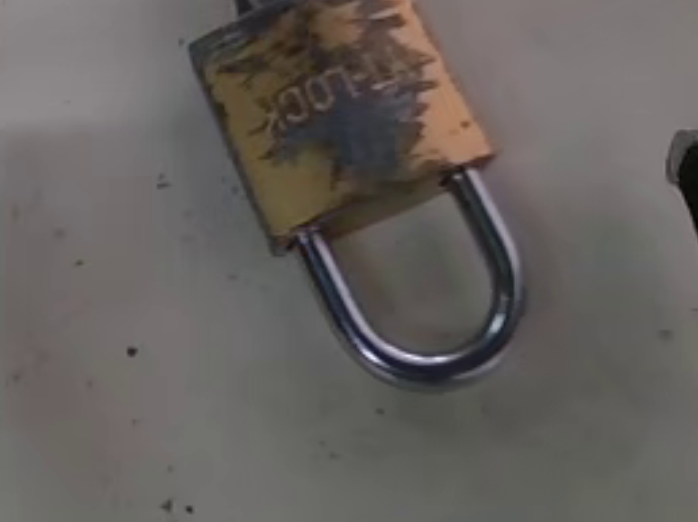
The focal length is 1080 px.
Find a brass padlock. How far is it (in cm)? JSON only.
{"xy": [344, 117], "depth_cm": 10.5}
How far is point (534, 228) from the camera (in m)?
0.11
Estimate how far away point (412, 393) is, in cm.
10.4
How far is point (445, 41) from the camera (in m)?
0.12
